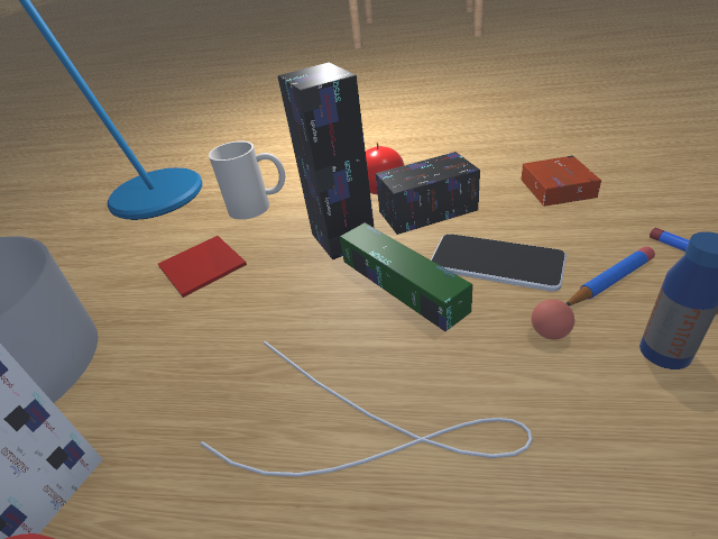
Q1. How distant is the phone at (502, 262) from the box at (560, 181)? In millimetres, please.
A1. 182mm.

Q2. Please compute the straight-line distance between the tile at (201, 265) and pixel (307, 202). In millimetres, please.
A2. 169mm.

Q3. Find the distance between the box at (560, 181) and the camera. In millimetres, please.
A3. 642mm.

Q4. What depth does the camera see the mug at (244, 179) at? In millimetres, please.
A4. 681mm.

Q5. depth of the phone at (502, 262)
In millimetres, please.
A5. 552mm.

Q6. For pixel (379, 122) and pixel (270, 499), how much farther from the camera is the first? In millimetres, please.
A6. 598mm.

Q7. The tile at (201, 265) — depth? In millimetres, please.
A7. 626mm.

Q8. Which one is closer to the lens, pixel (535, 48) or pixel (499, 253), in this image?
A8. Pixel (499, 253).

